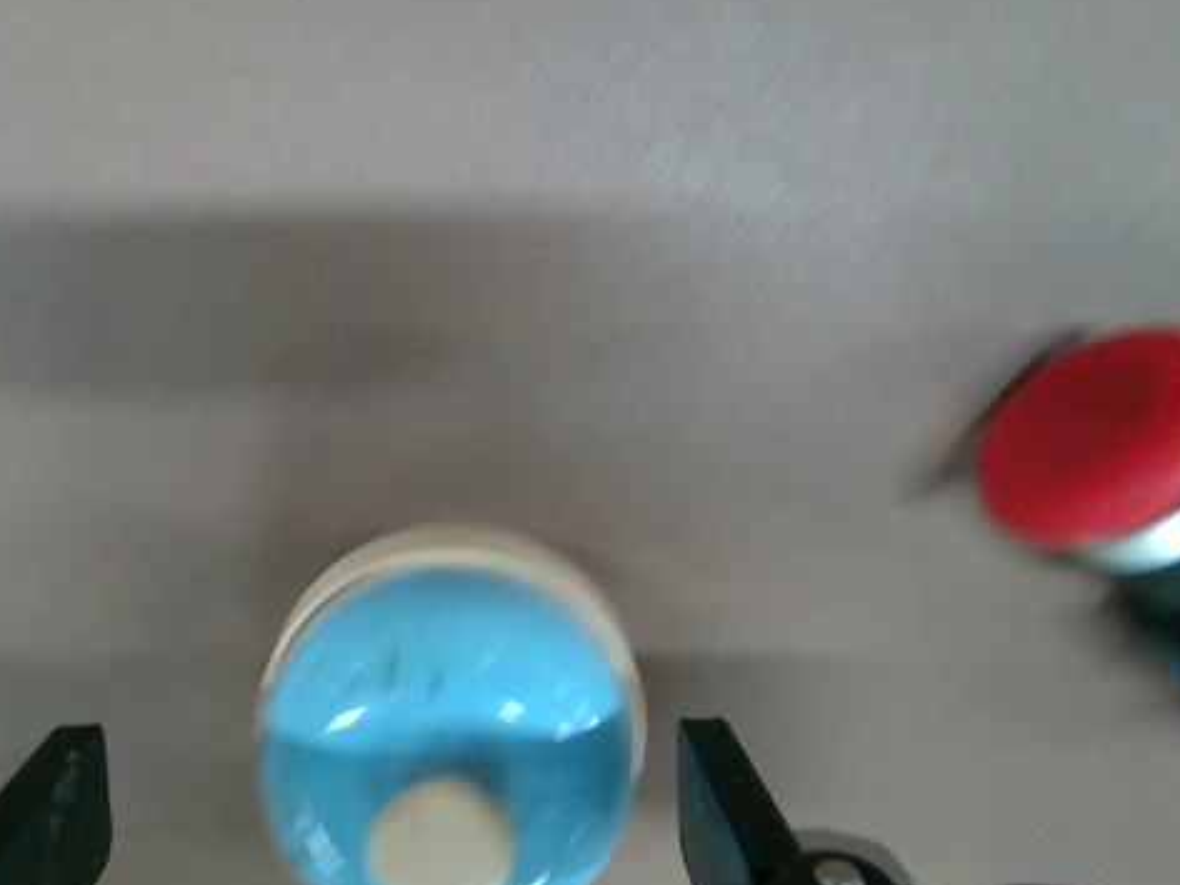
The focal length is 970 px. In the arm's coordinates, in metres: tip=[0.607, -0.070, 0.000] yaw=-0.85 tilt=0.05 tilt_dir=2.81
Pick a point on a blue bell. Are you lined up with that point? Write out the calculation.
Blue bell: pixel (446, 756)
Going straight down, the gripper lands at: (392, 738)
Gap right in the picture ≈ 0.011 m
Gap up in the picture ≈ 0.013 m
Picture right, in the arm's axes = (cos(yaw), sin(yaw)) = (cos(-0.85), sin(-0.85)) = (0.660, -0.751)
Picture up, in the arm's axes = (-sin(yaw), cos(yaw)) = (0.751, 0.660)
Move = gap right × picture right + gap up × picture up = 0.011 × (0.660, -0.751) + 0.013 × (0.751, 0.660) = (0.017, 0.000) m
Target = tip + move = (0.607, -0.070) + (0.017, 0.000) = (0.624, -0.070) m
Distance to move = √(0.017² + 0.000²) = 0.017 m
Lined up (within 0.02 m)? 0.017 < 0.02, so yes
